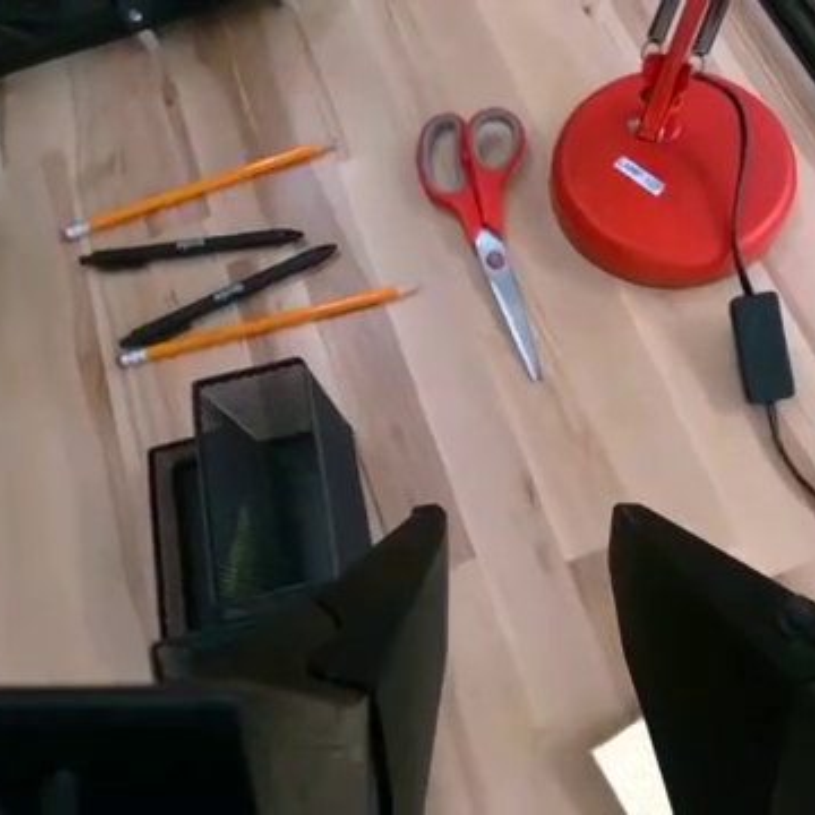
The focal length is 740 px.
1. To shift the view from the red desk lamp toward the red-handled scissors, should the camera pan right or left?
Left.
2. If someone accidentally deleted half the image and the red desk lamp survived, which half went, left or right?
Left.
